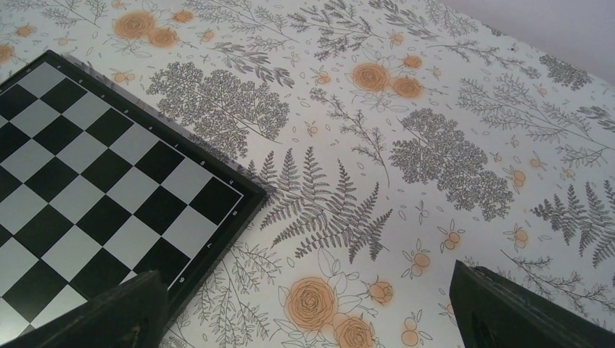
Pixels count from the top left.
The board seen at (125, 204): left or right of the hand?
Left.
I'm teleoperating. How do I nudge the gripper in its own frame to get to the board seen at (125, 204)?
Left 6.2 inches, down 2.3 inches, forward 5.7 inches.
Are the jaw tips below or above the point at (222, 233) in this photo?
Below.
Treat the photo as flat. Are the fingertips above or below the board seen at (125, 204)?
Below.
